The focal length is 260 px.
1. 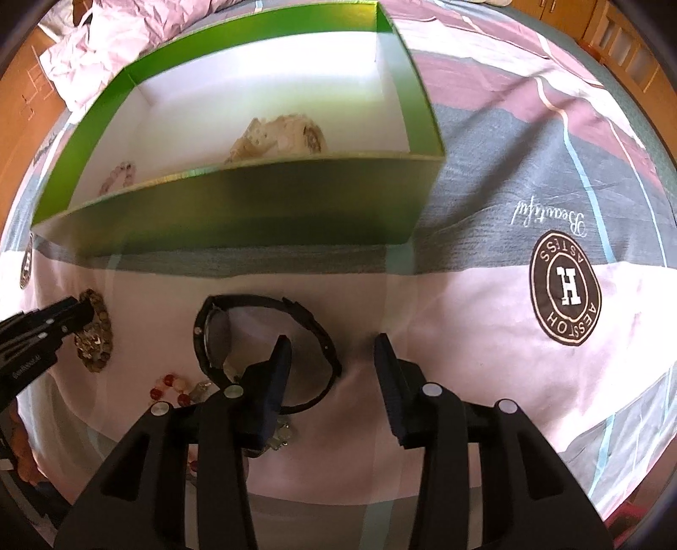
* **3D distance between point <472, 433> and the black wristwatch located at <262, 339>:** 10.8 centimeters
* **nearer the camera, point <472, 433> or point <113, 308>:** point <472, 433>
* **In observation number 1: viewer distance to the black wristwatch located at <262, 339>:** 13.1 centimeters
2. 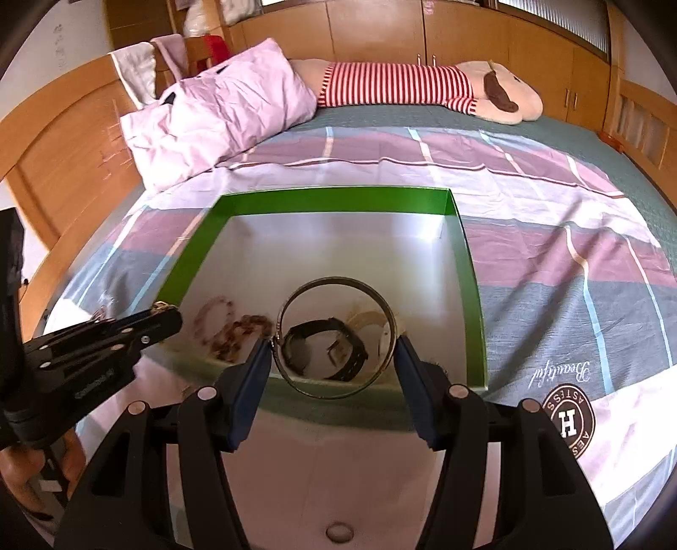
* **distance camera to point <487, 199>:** 34.7 centimeters
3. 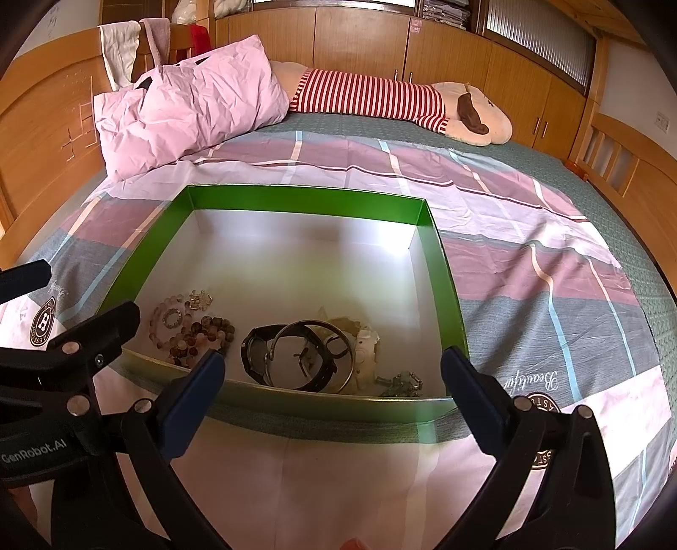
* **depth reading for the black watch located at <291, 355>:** 21.3 centimeters
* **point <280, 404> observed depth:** 14.9 centimeters
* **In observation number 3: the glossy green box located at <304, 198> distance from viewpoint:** 26.8 centimeters
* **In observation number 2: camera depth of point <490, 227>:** 30.5 centimeters
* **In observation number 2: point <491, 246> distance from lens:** 28.4 centimeters
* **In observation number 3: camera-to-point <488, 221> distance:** 37.7 centimeters
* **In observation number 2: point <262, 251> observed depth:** 32.8 centimeters
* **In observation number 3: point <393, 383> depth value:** 19.6 centimeters
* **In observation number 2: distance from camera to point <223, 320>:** 26.5 centimeters
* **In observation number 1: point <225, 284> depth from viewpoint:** 14.1 centimeters
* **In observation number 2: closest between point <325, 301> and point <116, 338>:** point <116, 338>
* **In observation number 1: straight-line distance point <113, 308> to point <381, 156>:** 20.2 centimeters
